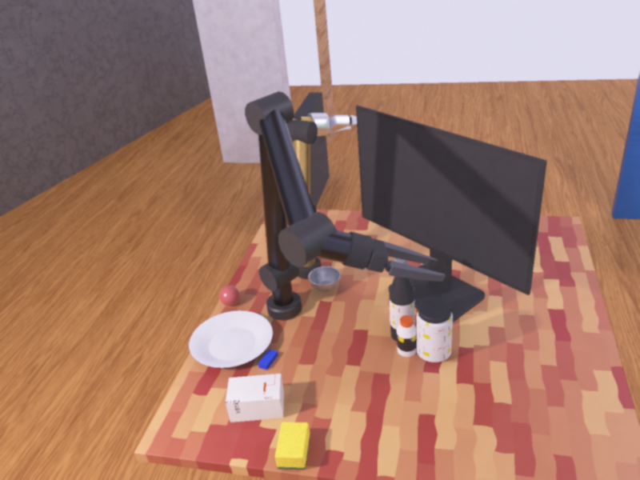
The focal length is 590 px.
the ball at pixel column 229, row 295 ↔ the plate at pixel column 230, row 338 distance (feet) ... 0.4
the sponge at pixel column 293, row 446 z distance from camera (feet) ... 3.9
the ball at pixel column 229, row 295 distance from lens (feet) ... 5.3
